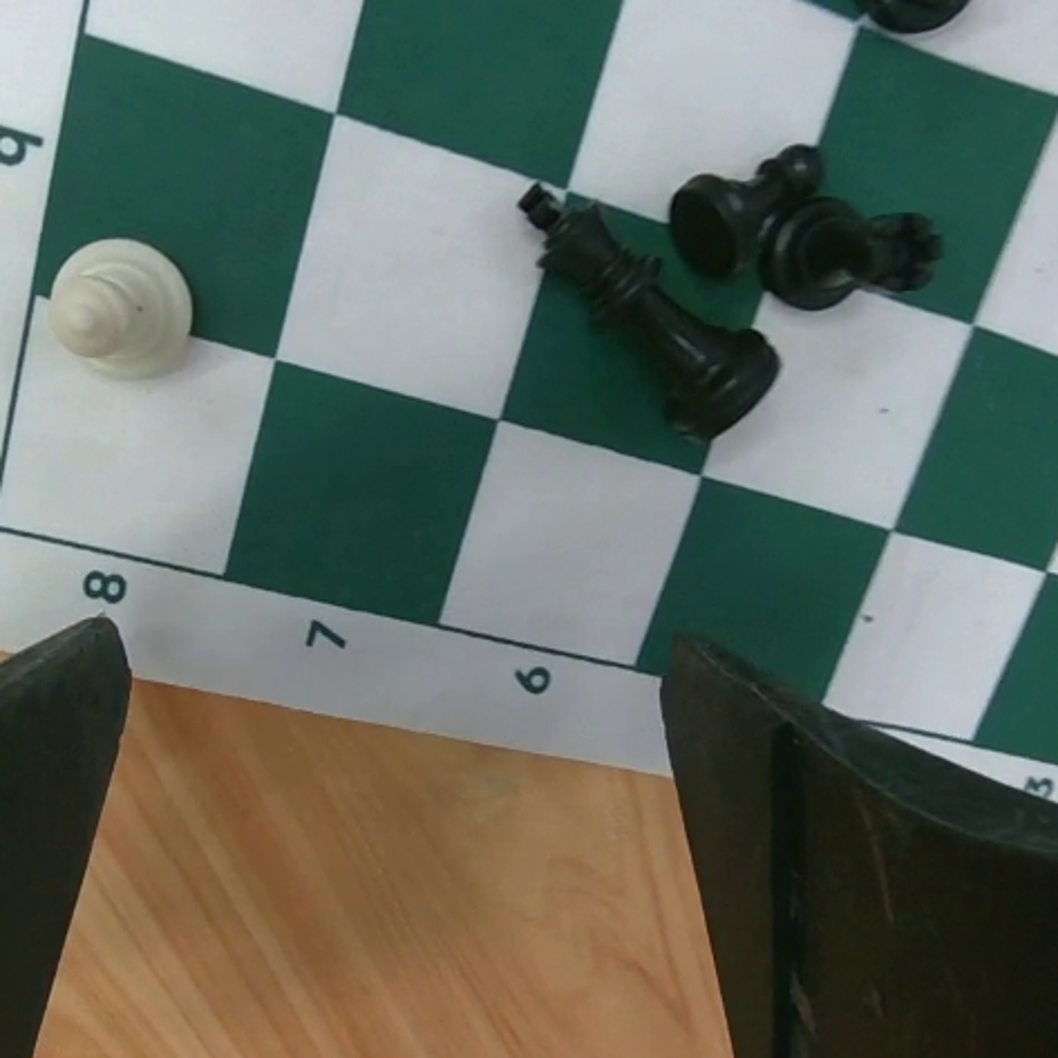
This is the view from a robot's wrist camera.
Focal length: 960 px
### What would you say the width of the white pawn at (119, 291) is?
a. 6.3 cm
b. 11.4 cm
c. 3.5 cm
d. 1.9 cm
d.

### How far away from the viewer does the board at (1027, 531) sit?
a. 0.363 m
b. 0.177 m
b.

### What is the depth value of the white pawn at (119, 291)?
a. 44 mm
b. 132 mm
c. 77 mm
b.

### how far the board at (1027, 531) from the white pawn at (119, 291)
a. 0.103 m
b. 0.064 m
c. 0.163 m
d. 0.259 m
c.

